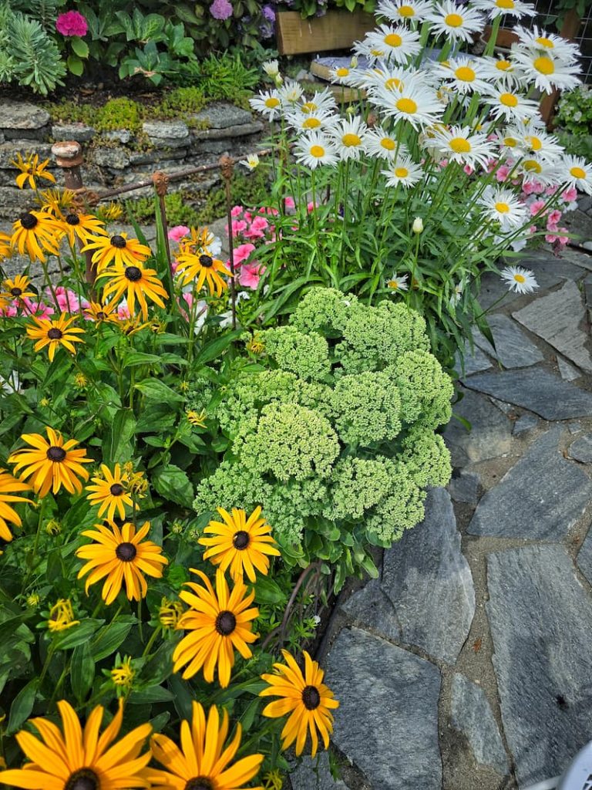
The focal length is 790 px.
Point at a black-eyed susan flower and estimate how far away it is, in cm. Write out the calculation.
Position in the image: (214, 628)
Endpoints: (206, 680), (223, 574)
Apparent size = sqrt((223 - 206)**2 + (680 - 574)**2) = 107 px
True size ~ 10.4 cm
Distance = focal length * true size / apparent size = 790 * 10.4 / 107 = 76.8 cm
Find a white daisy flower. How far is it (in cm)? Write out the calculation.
Position in the image: (546, 69)
Endpoints: (512, 55), (579, 84)
Apparent size = sqrt((579 - 512)**2 + (84 - 55)**2) = 73 px
True size ~ 11.1 cm
Distance = focal length * true size / apparent size = 790 * 11.1 / 73 = 120.1 cm
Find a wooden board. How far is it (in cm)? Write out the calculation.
Position in the image: (321, 31)
Endpoints: (277, 35), (375, 25)
Apparent size = sqrt((375 - 277)**2 + (35 - 25)**2) = 99 px
True size ~ 33.7 cm
Distance = focal length * true size / apparent size = 790 * 33.7 / 99 = 268.9 cm
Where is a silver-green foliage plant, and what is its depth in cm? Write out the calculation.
Position in the image: (334, 430)
Endpoints: (294, 562), (381, 302)
Apparent size = sqrt((381 - 294)**2 + (562 - 302)**2) = 274 px
True size ~ 38.1 cm
Distance = focal length * true size / apparent size = 790 * 38.1 / 274 = 109.9 cm
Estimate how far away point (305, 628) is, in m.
1.113
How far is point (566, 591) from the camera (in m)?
1.292
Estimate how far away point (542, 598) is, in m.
1.281
